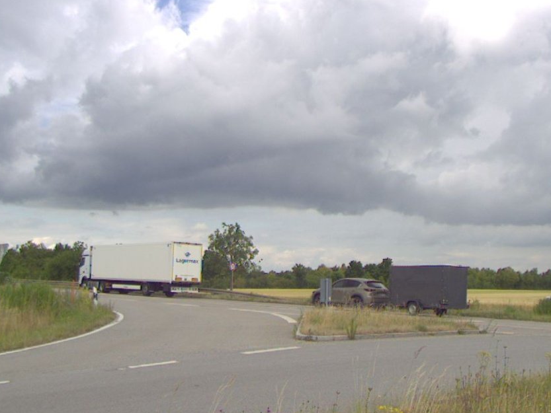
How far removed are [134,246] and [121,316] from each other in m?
30.9

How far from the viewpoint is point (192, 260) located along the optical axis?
153 ft

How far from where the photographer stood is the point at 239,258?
59.7 m

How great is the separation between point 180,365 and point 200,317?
9.91 m

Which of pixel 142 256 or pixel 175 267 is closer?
pixel 175 267

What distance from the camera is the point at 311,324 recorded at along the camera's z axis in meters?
15.2

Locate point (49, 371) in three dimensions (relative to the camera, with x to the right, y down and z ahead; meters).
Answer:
(-3.34, 2.35, 9.35)

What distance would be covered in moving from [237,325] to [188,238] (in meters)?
30.0

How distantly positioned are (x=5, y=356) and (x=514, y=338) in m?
10.6

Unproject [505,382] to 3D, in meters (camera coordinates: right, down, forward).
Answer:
(2.67, 1.98, 7.54)

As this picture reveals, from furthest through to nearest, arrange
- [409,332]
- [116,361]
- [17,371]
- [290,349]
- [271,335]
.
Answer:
1. [409,332]
2. [271,335]
3. [290,349]
4. [116,361]
5. [17,371]

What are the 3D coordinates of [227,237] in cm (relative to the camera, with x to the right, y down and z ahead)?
(-431, 272, 5837)

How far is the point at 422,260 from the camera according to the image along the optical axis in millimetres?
29757

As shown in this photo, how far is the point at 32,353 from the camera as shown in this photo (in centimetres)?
1151

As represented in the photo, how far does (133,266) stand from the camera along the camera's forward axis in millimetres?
50370

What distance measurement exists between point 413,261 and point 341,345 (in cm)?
1793

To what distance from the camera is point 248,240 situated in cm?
5899

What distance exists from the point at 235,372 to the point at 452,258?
2125 cm

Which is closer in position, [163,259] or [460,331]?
[460,331]

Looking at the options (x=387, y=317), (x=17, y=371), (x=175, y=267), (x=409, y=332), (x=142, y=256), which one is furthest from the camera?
(x=142, y=256)

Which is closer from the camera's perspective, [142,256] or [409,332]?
[409,332]

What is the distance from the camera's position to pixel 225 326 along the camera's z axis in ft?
54.4

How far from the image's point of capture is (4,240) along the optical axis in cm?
1577
